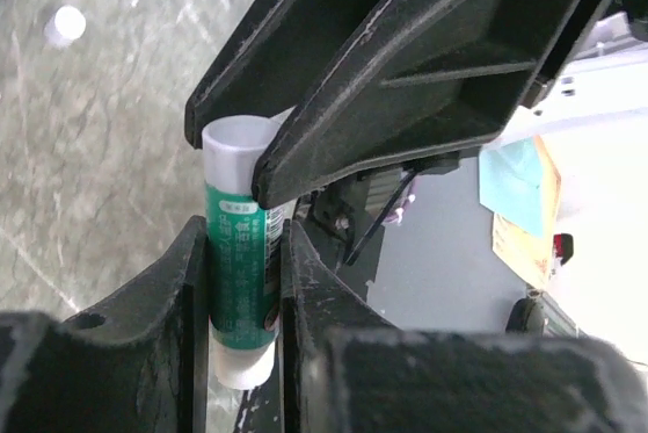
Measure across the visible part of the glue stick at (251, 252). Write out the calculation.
Actual span ≈ 1.6 cm
Opposite edges: (209, 254), (276, 251)
Span in the image = √((276 − 209)² + (254 − 251)²) = 67 px
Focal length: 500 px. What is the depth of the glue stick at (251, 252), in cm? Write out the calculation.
Distance from the camera = focal length × actual span ÷ span in the image = 500 × 1.6 ÷ 67 = 11.9 cm
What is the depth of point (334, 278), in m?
0.10
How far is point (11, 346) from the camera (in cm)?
3.3
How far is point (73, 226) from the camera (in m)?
0.32
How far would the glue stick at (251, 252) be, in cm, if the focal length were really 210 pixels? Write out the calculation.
Distance from the camera = focal length × actual span ÷ span in the image = 210 × 1.6 ÷ 67 = 5.0 cm
